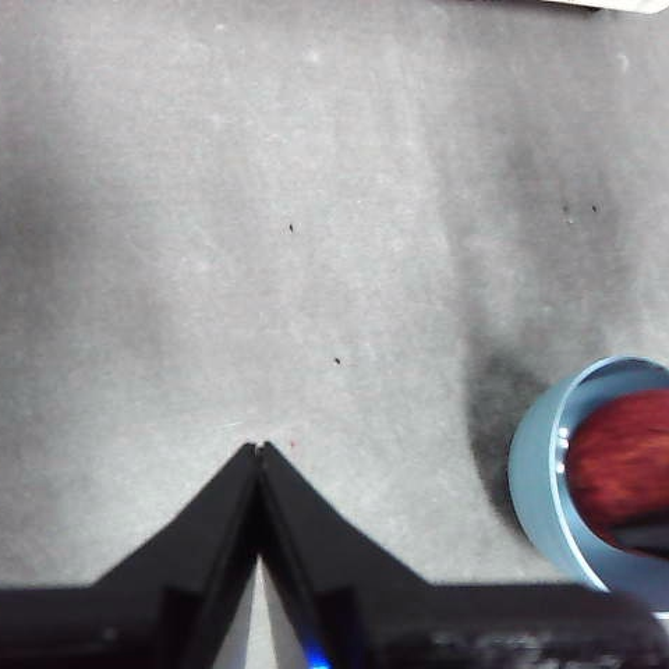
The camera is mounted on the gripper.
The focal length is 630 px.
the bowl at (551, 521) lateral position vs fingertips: Right: 5.1 inches
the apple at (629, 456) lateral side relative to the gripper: Right
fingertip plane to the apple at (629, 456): 5.4 inches
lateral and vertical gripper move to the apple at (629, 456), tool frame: Right: 6.4 inches, then down: 3.0 inches
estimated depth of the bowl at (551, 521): 11.1 inches
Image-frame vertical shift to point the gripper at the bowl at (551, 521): Down
